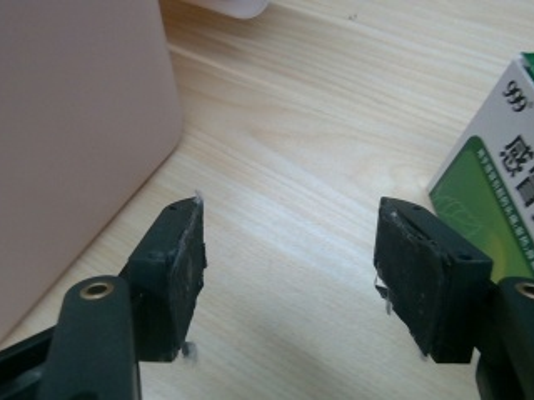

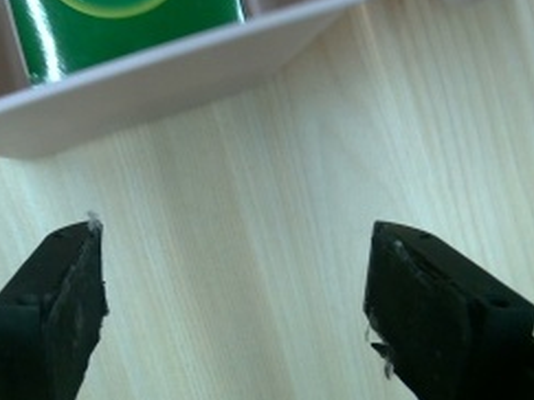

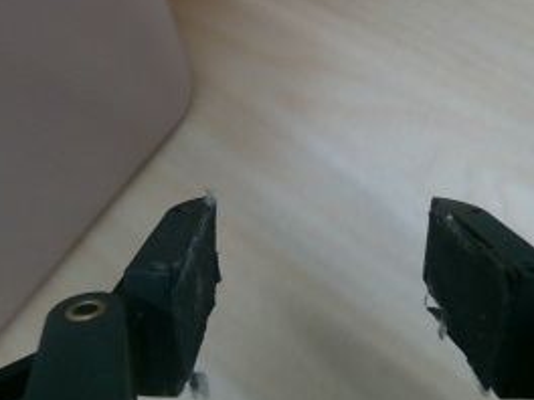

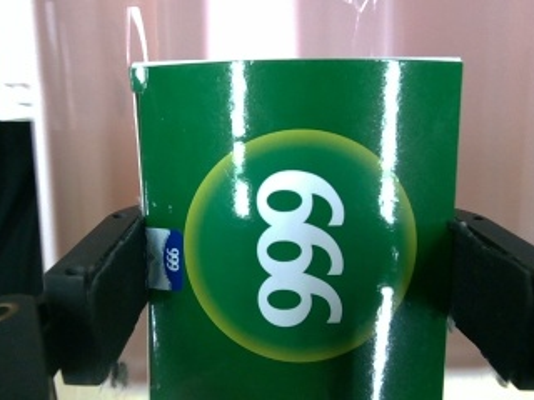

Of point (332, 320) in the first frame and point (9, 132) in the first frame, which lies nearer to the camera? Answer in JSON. {"value": "point (9, 132) in the first frame"}
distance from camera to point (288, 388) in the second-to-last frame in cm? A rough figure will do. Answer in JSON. {"value_cm": 14}
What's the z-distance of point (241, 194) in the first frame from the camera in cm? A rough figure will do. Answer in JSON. {"value_cm": 17}
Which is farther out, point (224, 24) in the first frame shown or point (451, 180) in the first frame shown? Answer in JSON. {"value": "point (224, 24) in the first frame shown"}
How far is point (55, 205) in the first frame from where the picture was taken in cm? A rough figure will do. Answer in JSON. {"value_cm": 13}
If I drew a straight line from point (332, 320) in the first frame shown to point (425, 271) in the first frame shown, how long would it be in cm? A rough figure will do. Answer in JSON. {"value_cm": 8}
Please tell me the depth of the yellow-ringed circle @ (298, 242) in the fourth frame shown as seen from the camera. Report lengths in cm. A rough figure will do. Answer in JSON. {"value_cm": 8}
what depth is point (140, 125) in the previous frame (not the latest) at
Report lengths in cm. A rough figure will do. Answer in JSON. {"value_cm": 15}
